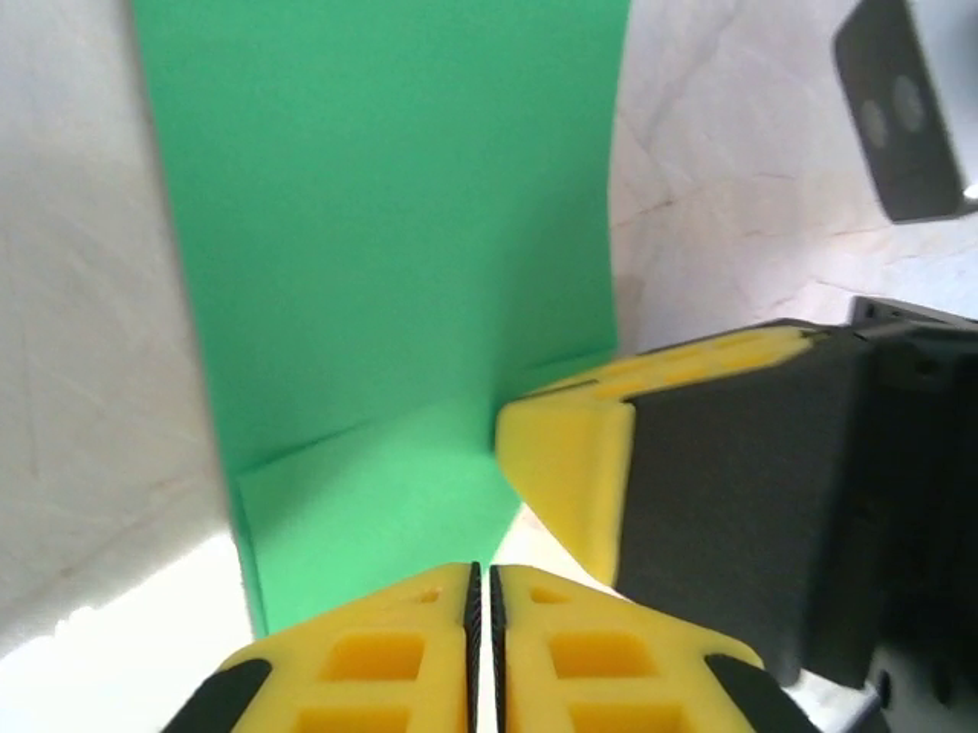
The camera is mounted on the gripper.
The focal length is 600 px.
[INFO] fingertip plane to the green sheet at (385,168) (centimeters): 4.7
[INFO] the green sheet at (385,168) left-right offset relative to the gripper (centimeters; count left as positive): 1.8
[INFO] Hand cam up/down from the gripper's centerline for the green sheet at (385,168): up
